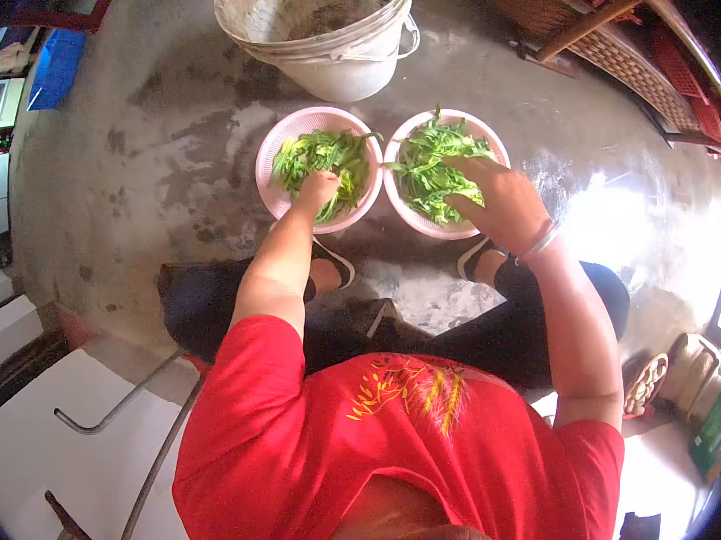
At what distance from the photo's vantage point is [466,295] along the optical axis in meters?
0.706

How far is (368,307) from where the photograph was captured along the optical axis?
74.7 centimetres

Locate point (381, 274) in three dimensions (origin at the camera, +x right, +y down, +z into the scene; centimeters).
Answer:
(5.5, 1.3, 73.6)

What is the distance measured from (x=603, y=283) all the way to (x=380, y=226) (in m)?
0.528

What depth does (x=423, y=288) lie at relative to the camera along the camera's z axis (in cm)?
72.8

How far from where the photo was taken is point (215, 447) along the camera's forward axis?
14.8 cm

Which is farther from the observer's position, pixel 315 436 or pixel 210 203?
pixel 210 203

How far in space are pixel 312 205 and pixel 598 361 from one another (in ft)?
1.522

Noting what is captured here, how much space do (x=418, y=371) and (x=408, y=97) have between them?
0.611 m

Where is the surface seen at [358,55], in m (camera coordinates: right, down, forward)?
(0.002, -0.319, 0.321)

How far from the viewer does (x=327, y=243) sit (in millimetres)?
725

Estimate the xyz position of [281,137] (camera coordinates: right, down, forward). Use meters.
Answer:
(-0.183, -0.316, 0.588)

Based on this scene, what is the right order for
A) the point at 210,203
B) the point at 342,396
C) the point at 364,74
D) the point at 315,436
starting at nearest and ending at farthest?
the point at 315,436, the point at 342,396, the point at 364,74, the point at 210,203

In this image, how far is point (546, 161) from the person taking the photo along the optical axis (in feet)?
1.890

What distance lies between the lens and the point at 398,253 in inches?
27.96

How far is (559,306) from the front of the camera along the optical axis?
22.6 cm

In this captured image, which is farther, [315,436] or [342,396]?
[342,396]

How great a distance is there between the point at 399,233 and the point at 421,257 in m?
0.083

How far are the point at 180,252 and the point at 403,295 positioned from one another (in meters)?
0.719

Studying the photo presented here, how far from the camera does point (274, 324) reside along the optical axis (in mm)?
267

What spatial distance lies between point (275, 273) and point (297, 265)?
0.045m

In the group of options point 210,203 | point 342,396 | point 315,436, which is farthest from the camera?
point 210,203
